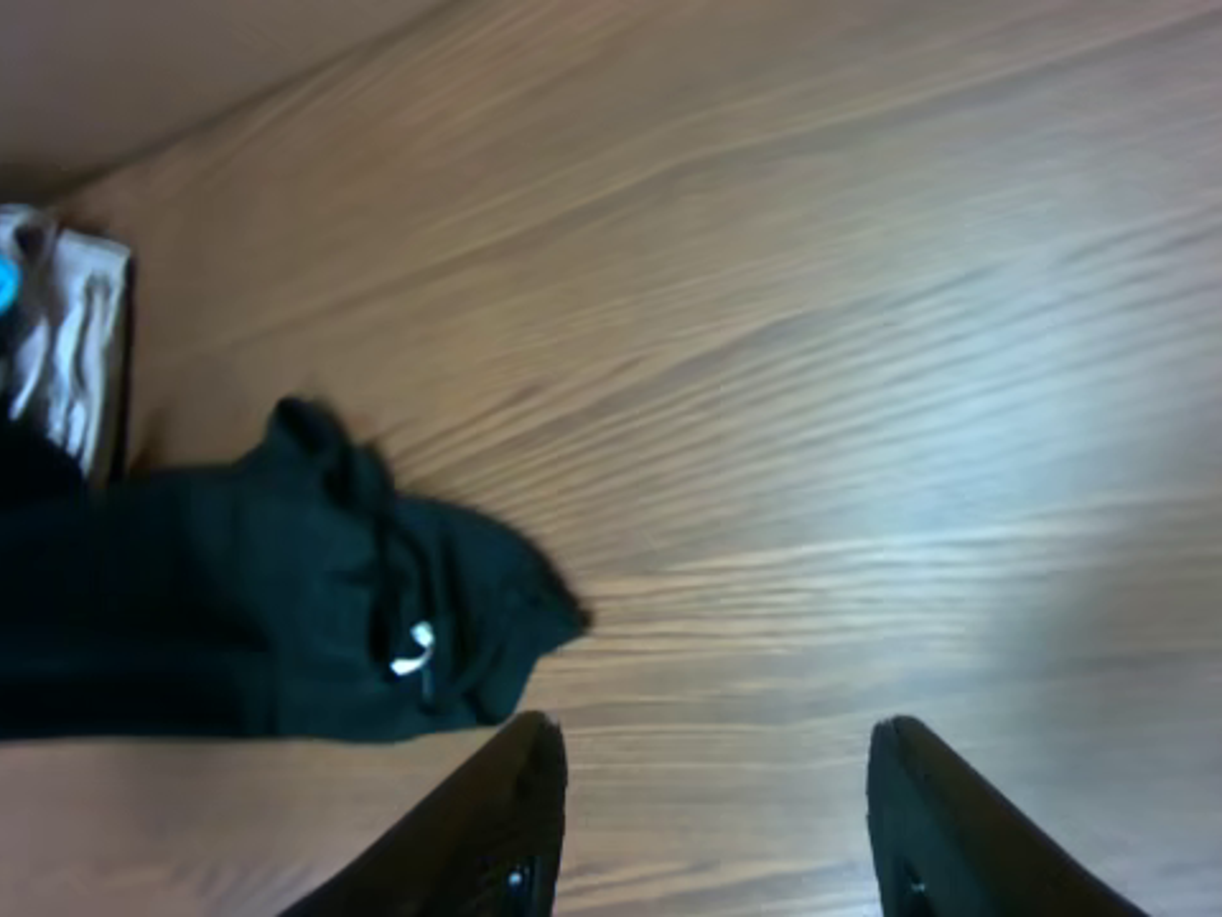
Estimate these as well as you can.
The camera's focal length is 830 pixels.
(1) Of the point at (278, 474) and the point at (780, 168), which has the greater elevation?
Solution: the point at (278, 474)
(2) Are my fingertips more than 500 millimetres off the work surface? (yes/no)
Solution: no
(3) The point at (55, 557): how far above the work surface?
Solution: 104 millimetres
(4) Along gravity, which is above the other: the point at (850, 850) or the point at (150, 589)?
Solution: the point at (150, 589)
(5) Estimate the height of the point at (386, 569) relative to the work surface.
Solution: 26 millimetres
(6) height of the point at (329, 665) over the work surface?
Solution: 25 millimetres
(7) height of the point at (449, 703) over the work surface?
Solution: 19 millimetres
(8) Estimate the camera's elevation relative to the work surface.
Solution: 420 millimetres
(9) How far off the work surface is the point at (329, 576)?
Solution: 27 millimetres
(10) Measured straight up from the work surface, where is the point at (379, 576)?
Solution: 27 millimetres
